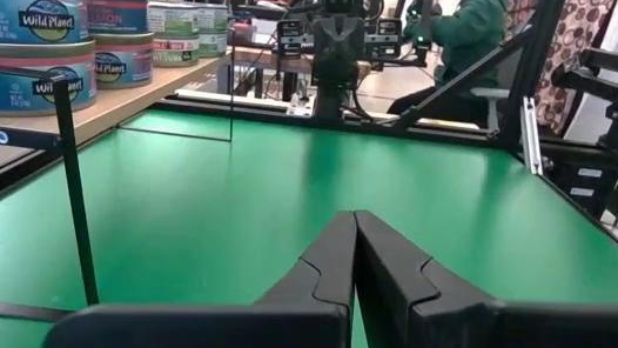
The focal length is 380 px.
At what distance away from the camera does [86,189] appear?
0.457m

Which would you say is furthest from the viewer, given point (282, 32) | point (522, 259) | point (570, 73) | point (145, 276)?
point (570, 73)

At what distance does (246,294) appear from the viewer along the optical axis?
1.060 feet

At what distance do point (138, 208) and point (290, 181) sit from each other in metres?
0.193

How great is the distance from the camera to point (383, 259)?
74mm

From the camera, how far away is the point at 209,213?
43.5 centimetres

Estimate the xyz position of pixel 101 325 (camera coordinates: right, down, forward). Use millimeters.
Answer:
(-19, 14, 35)

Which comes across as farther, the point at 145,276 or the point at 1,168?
the point at 1,168

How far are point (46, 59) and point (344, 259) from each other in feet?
0.802

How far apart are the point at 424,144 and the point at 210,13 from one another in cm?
44.9

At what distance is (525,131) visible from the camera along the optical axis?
677 millimetres

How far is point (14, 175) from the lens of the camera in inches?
18.35

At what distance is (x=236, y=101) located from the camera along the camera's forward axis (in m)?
0.818

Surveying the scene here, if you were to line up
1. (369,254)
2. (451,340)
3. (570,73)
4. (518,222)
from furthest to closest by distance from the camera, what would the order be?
(570,73) > (518,222) > (369,254) > (451,340)

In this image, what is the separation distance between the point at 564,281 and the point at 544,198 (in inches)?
8.43

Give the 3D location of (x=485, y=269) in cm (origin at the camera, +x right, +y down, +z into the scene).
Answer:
(17.9, 9.7, 38.0)

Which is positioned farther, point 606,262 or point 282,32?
point 282,32

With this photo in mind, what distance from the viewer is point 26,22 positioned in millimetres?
221

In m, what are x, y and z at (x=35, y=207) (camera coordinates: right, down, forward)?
(-0.292, 0.036, 0.415)

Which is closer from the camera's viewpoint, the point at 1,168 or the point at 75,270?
the point at 75,270

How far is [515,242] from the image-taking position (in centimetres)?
43.2

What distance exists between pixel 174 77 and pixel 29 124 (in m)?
0.178

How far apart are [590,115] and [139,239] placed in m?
3.015
